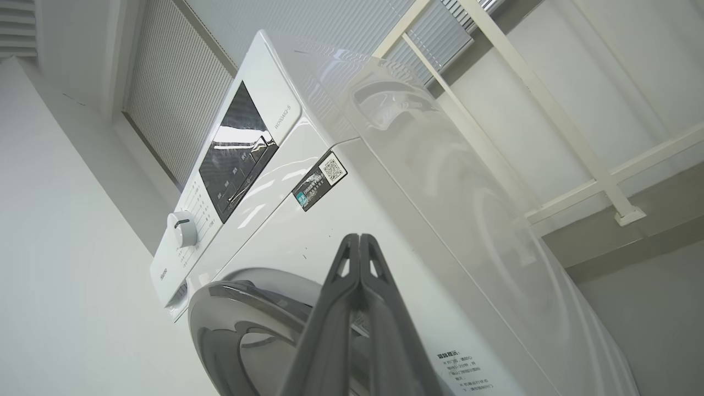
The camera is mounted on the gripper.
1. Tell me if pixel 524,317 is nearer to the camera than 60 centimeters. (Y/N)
Y.
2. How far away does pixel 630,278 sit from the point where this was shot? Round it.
69 centimeters.
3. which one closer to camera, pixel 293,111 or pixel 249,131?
Pixel 293,111.
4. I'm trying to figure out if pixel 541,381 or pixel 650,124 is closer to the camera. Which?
Pixel 541,381.
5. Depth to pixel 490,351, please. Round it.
21 centimeters.
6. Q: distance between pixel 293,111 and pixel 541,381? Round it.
33 centimeters.
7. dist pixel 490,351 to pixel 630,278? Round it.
79 centimeters.
